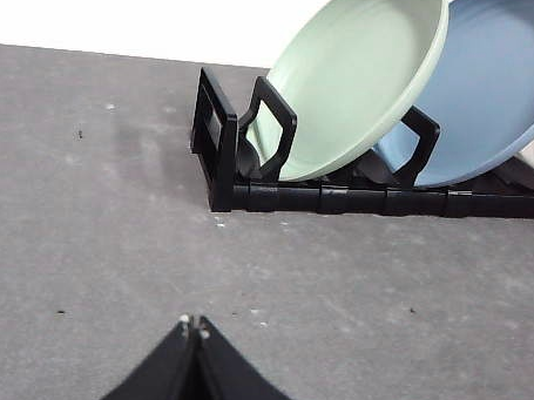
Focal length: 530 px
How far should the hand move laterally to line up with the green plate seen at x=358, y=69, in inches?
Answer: 5.5 inches right, roughly.
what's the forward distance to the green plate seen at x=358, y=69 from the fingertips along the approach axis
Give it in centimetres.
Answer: The green plate seen at x=358, y=69 is 35.9 centimetres ahead.
